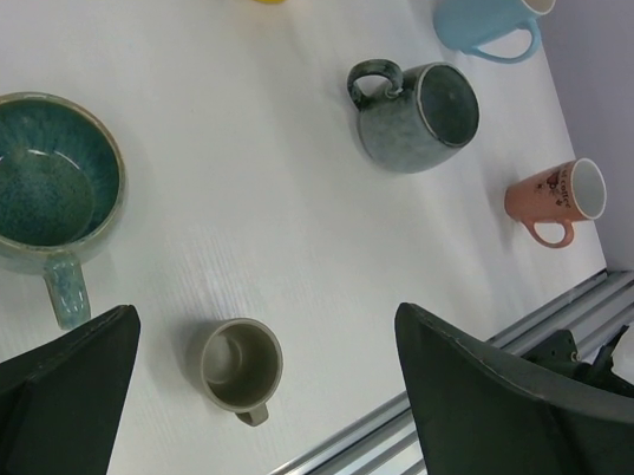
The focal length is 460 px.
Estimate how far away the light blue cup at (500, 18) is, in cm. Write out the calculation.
Actual span ~ 11.3 cm
Edges: (433, 18), (538, 18)
Span in pixels = 538 - 433 = 105 px
Depth = focal length * actual span / span in pixels = 460 * 11.3 / 105 = 49.5 cm
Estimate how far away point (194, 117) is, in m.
0.390
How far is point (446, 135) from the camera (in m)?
0.427
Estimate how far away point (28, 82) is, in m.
0.333
